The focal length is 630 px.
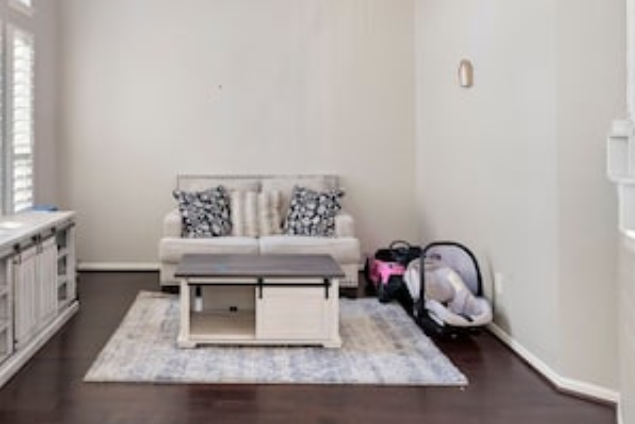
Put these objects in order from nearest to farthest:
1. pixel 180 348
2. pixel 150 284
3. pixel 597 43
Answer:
1. pixel 597 43
2. pixel 180 348
3. pixel 150 284

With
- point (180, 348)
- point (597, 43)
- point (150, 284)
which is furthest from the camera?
point (150, 284)

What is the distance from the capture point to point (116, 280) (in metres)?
5.61

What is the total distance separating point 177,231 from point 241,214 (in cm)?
62

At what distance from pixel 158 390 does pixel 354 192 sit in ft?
10.6

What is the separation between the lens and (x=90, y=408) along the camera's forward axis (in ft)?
10.0

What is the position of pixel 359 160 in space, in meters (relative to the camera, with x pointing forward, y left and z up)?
(6.06, -0.37, 0.51)

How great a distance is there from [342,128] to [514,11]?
250cm

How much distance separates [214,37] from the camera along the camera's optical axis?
5.78m

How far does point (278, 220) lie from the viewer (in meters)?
5.70

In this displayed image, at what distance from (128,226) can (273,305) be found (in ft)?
8.22

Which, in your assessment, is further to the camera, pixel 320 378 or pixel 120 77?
pixel 120 77

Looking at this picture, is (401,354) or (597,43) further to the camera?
(401,354)

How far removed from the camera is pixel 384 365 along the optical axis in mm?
3755

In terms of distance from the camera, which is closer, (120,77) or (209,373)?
(209,373)

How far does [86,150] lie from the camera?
18.9 ft

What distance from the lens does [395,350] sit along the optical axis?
4008 millimetres

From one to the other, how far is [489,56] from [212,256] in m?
2.30

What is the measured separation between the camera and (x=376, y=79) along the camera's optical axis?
5.99m

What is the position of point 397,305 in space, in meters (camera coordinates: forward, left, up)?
(5.04, -0.58, -0.69)

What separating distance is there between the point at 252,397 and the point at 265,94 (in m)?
3.34

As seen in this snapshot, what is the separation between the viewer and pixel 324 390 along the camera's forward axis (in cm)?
342

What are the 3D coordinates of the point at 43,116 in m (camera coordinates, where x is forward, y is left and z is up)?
(5.25, 2.43, 0.84)
